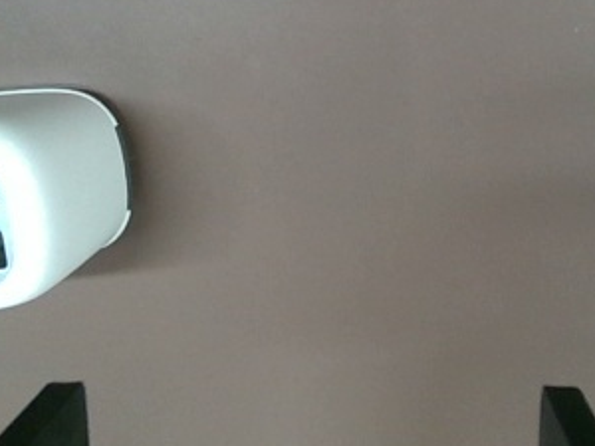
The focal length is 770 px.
Q: How far is the point at (558, 322) from me, looking through this camera, in centimeters?
A: 64.4 cm
Q: What depth does the camera see the point at (324, 272) at, in centimeters?
A: 65.4 cm
Q: Tell me how far into the scene the point at (78, 322) sits, measured from the camera. I need it in centimeters.
A: 69.1 cm
